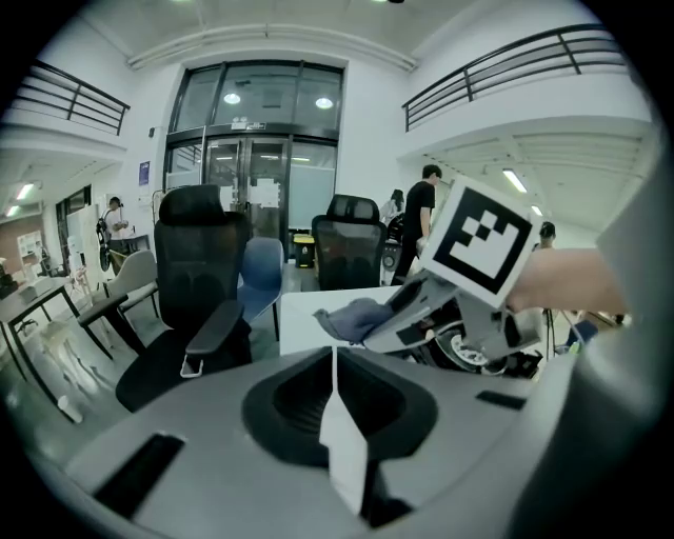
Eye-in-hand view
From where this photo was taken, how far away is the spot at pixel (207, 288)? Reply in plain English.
About 59 cm.
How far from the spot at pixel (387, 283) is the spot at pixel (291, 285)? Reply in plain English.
It comes to 155 cm.
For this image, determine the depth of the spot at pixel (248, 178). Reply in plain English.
I'd say 246 cm.
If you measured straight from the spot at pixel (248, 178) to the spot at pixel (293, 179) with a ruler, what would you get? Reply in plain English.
They're about 84 cm apart.
